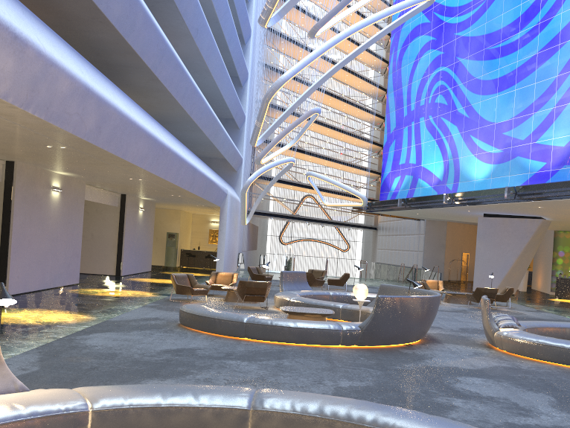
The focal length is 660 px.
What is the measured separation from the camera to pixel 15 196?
670 inches

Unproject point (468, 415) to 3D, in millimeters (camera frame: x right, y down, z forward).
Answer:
(2072, 2277, 7299)

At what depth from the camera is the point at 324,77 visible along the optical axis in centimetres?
2930

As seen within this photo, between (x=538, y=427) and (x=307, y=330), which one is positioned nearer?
(x=538, y=427)

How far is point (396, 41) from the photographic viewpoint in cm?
4223

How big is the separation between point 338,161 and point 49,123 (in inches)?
1790

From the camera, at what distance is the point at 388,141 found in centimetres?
4202

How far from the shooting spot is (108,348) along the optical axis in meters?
10.1

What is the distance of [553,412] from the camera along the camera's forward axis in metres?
7.71

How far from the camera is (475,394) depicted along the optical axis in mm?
8441

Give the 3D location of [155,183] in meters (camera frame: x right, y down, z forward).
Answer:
(-4.16, -0.97, 21.36)

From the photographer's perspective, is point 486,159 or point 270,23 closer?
point 270,23

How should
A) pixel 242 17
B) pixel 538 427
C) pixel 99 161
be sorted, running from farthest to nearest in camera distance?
1. pixel 242 17
2. pixel 99 161
3. pixel 538 427

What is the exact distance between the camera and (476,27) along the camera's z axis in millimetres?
33033

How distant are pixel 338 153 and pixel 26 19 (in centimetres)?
4666

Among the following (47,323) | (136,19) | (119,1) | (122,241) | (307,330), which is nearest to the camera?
(307,330)

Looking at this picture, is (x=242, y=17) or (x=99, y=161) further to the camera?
(x=242, y=17)

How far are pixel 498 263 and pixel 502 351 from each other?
21772 millimetres

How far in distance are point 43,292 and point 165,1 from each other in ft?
32.1

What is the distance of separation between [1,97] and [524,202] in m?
23.1

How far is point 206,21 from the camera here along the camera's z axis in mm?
23297

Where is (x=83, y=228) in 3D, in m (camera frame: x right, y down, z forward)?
(-8.41, 0.60, 27.80)

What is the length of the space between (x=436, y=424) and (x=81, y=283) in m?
19.3
